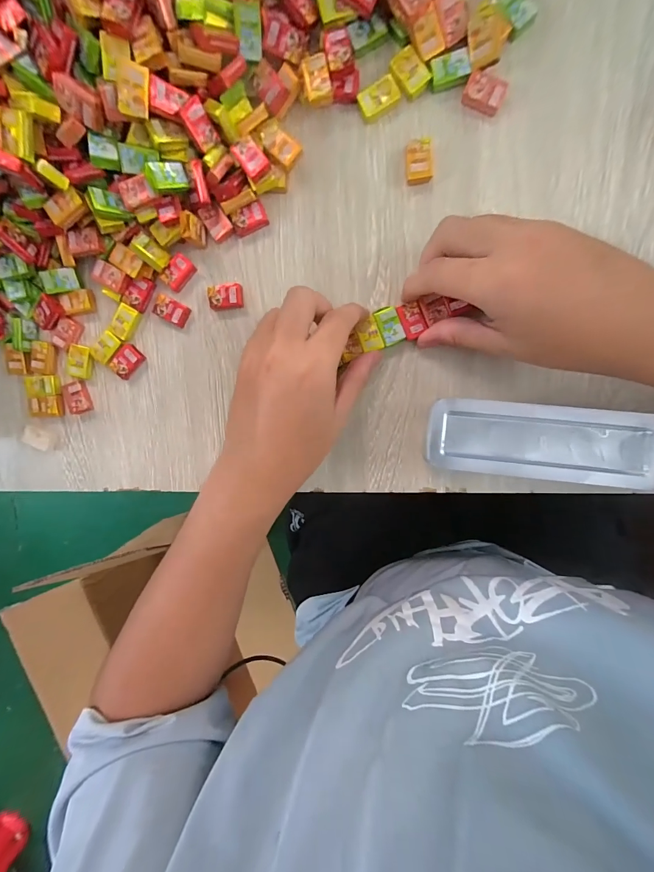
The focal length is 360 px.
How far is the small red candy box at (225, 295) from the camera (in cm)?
28.0
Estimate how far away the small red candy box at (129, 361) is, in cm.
29.8
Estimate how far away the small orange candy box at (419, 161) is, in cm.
25.2
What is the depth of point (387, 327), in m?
0.261
